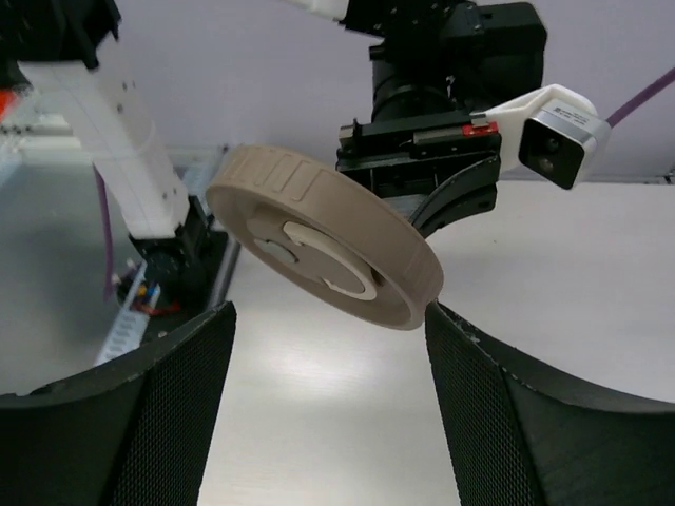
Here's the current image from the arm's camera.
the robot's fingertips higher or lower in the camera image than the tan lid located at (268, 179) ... lower
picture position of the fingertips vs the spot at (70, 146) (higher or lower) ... lower
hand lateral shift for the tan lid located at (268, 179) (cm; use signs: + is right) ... -2.1
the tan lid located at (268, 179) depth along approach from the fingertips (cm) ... 3.8
